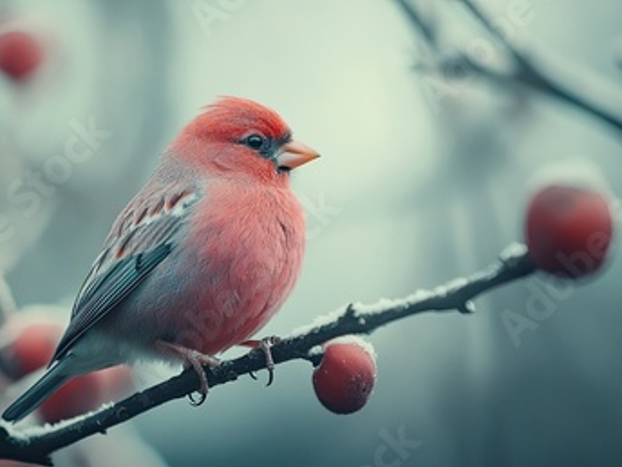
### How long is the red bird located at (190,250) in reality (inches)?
5.3 inches

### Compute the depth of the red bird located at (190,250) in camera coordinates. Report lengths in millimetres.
579 millimetres

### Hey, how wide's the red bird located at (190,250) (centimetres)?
6.0 centimetres

